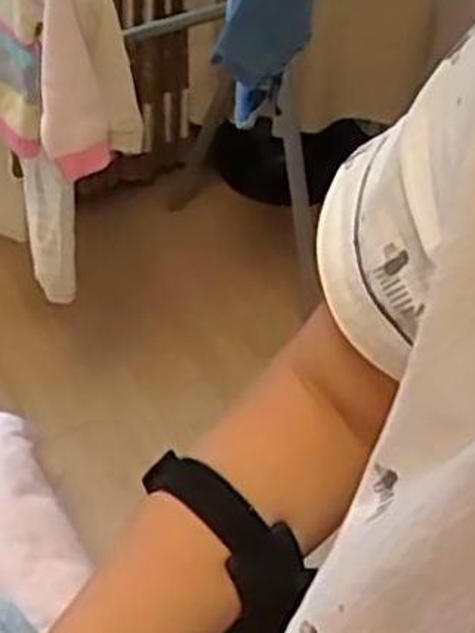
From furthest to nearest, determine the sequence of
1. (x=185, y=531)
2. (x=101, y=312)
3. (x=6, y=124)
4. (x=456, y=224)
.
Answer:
(x=101, y=312), (x=6, y=124), (x=185, y=531), (x=456, y=224)

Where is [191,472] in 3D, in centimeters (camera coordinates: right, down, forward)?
(-2.1, 7.1, 43.3)

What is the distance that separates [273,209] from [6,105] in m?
1.39

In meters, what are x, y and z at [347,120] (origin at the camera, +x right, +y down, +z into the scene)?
(0.245, -0.439, 2.072)

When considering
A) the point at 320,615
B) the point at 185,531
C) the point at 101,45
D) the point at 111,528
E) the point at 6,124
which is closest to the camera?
the point at 320,615

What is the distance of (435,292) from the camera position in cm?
31.7

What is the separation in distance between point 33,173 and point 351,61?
1018mm

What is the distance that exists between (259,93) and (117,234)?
107.4 cm

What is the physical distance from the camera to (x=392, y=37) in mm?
2028

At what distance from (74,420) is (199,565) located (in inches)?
61.70

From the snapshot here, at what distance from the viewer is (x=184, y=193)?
7.639 ft

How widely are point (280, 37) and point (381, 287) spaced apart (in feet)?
2.71

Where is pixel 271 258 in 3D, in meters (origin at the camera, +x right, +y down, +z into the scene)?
(0.083, -0.145, 2.304)

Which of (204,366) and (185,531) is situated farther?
(204,366)

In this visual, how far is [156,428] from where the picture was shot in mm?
1999

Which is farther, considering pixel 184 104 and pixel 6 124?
pixel 184 104

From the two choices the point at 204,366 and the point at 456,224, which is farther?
the point at 204,366

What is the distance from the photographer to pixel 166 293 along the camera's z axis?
217.1 cm

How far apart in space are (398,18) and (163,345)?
88.2 centimetres

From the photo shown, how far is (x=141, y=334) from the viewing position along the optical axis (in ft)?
6.88

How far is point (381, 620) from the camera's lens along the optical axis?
13.09 inches

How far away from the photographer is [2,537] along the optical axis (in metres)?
1.05

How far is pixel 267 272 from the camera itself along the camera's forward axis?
7.466 ft
